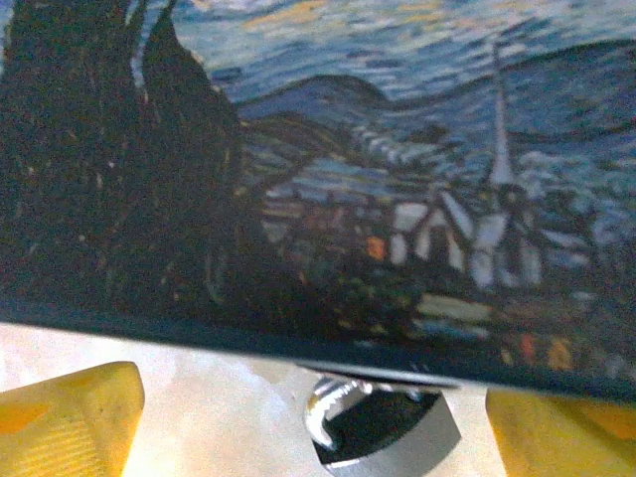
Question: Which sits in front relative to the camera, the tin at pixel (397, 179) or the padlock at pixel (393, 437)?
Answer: tin

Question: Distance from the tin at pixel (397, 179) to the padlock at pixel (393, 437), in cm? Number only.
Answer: 6.1

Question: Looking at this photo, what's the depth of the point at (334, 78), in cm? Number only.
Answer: 5.5

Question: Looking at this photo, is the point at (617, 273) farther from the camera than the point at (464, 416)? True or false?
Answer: False

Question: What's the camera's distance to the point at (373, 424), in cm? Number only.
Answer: 8.7

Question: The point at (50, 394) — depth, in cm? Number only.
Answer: 7.4

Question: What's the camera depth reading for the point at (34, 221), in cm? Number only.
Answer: 5.3

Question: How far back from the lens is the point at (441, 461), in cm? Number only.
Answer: 10.8

